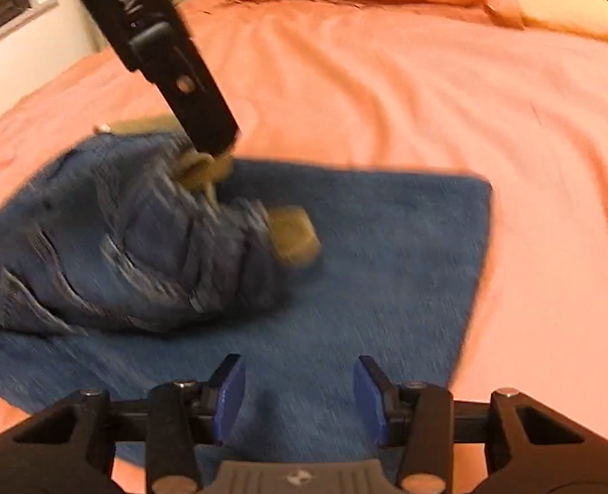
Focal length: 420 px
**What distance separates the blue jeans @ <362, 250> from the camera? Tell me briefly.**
Approximately 30.0 cm.

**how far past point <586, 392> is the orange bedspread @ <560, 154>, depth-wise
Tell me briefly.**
Around 13.3 cm, I think.

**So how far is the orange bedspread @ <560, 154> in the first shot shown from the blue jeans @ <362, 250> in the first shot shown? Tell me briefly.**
I get 21.1 cm.

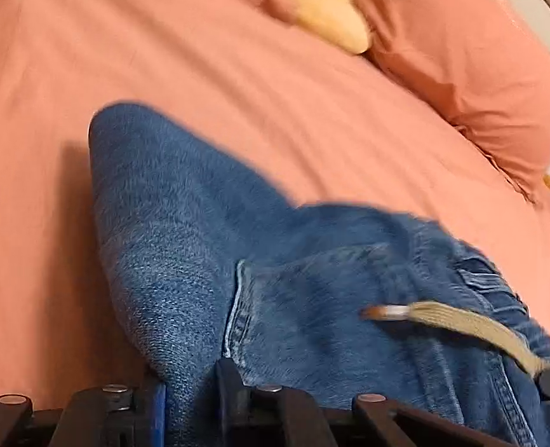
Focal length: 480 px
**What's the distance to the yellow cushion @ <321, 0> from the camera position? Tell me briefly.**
Around 72.4 cm.

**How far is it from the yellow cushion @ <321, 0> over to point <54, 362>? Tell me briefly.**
71.6 cm

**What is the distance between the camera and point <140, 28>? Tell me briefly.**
It's roughly 39.8 cm from the lens.

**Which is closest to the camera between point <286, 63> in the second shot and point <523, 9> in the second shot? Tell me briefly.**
Closer: point <286, 63> in the second shot

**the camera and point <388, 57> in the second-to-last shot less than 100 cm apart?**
Yep.

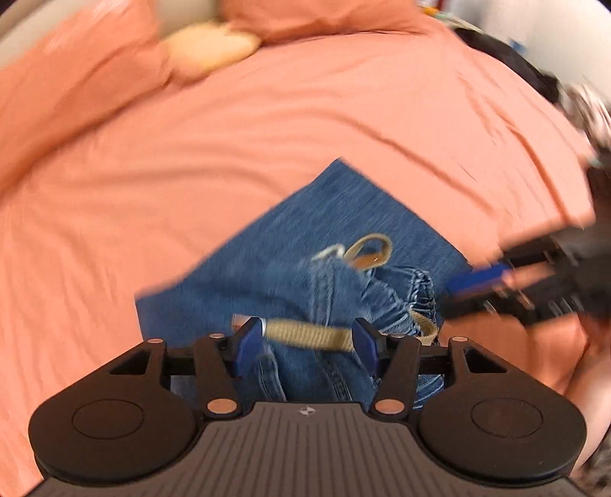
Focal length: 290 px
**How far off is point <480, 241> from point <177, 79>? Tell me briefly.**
About 67.8 cm apart.

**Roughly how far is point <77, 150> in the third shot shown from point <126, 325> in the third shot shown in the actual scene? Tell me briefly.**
Around 47.1 cm, point to point.

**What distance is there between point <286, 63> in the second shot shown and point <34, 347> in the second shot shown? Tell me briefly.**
About 45.9 cm apart.

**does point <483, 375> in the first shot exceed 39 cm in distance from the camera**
Nope.

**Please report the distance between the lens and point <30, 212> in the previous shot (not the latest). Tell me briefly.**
I'd estimate 21.6 cm.

